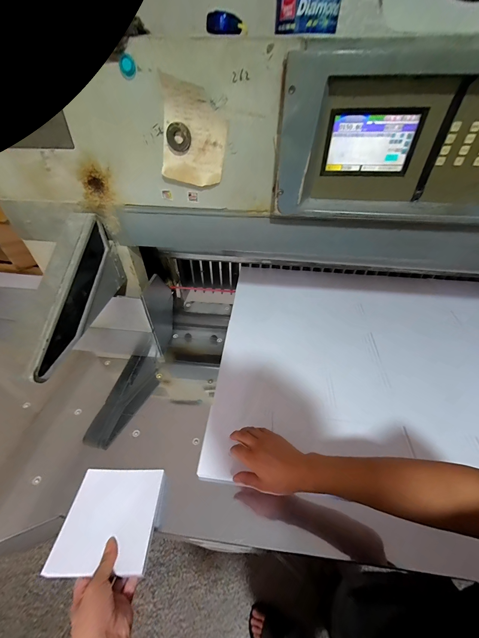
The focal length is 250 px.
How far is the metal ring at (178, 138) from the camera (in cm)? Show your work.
Endpoints: (178, 122), (178, 155)
Actual size: about 6.8 cm
Size in the image = 155 - 122 = 33 px
Depth = focal length * actual size / size in the image = 250 * 6.8 / 33 = 51.5 cm
